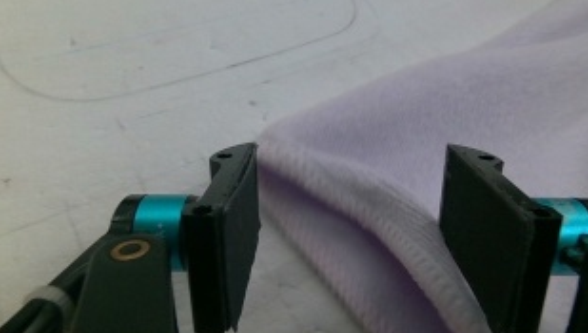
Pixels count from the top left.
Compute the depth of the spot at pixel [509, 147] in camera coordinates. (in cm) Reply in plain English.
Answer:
The z-distance from the camera to the spot at pixel [509, 147] is 16.2cm.
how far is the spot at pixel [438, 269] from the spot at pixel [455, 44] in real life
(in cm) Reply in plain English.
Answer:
As the crow flies, the spot at pixel [455, 44] to the spot at pixel [438, 269] is 13.3cm.
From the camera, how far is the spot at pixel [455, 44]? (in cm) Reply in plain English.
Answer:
The spot at pixel [455, 44] is at a depth of 19.1cm.
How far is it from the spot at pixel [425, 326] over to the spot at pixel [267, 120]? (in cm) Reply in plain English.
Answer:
From the spot at pixel [425, 326] to the spot at pixel [267, 120] it is 8.1cm.
